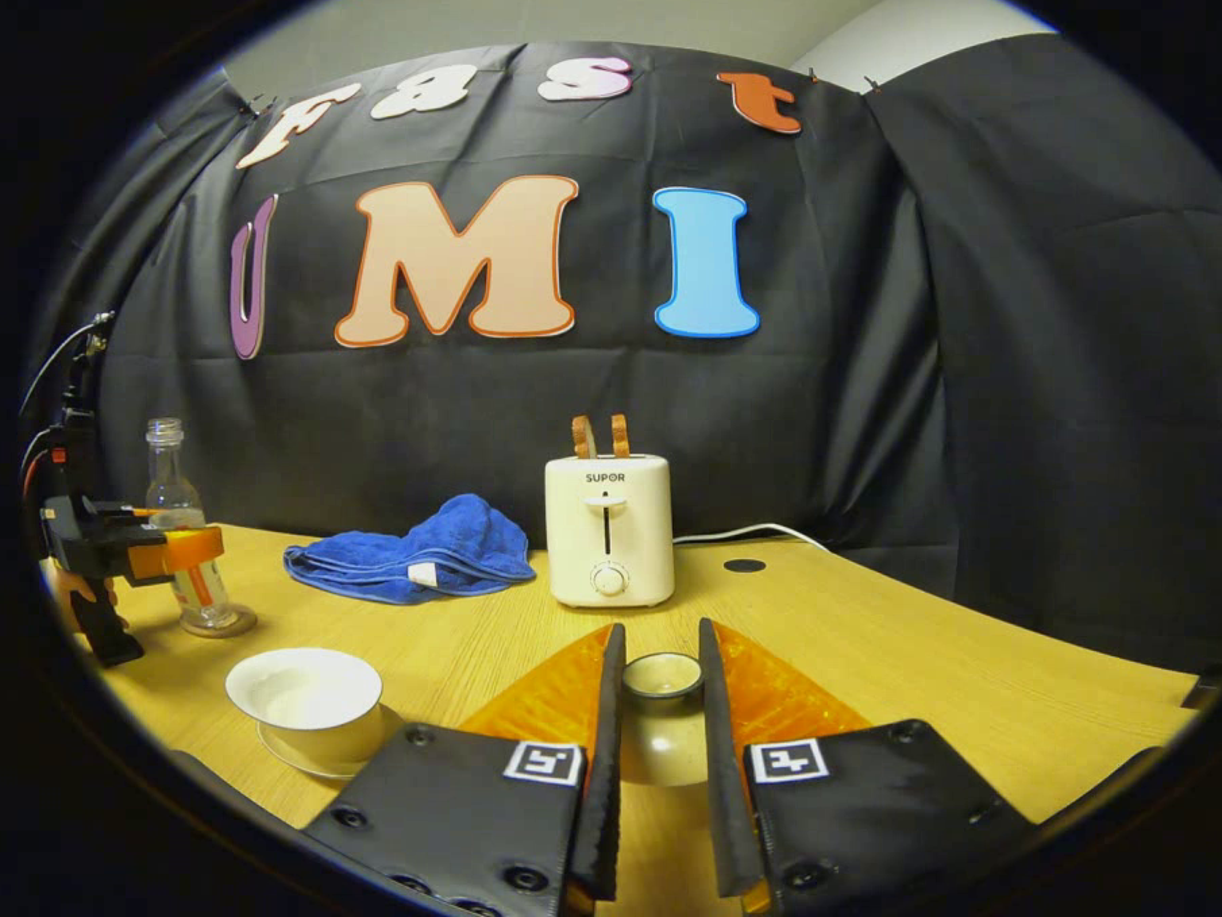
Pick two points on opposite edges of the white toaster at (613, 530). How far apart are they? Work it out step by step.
True size ≈ 13.4 cm
Endpoints: (547, 534), (672, 528)
Apparent size = √((672 − 547)² + (534 − 528)²) = 125 px
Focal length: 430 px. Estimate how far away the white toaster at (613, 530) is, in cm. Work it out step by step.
Distance from the camera = focal length × true size / apparent size = 430 × 13.4 / 125 = 46.1 cm
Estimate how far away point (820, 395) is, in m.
0.707
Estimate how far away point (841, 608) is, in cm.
40.5
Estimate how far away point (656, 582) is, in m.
0.443
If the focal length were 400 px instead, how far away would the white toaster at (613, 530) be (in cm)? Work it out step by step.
Distance from the camera = focal length × true size / apparent size = 400 × 13.4 / 125 = 42.9 cm
